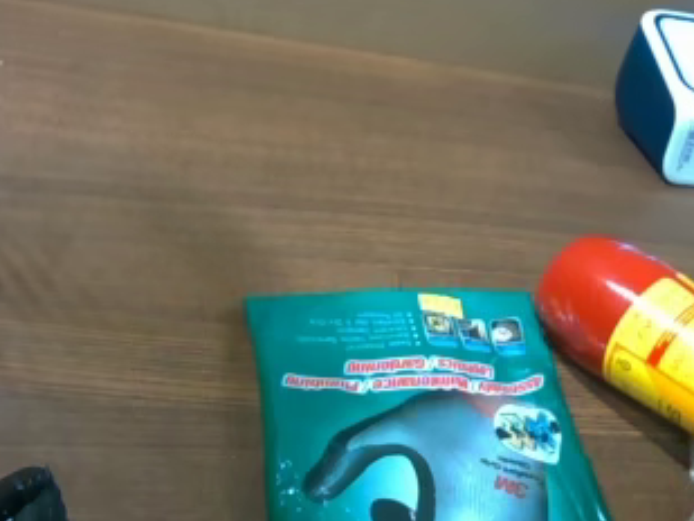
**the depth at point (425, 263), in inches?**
Roughly 15.6 in from the viewpoint.

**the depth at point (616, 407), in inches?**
Roughly 13.0 in from the viewpoint.

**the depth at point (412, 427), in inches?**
Roughly 11.2 in from the viewpoint.

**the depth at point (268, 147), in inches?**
Roughly 18.4 in from the viewpoint.

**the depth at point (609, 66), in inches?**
Roughly 24.2 in from the viewpoint.

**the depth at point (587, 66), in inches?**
Roughly 24.2 in from the viewpoint.

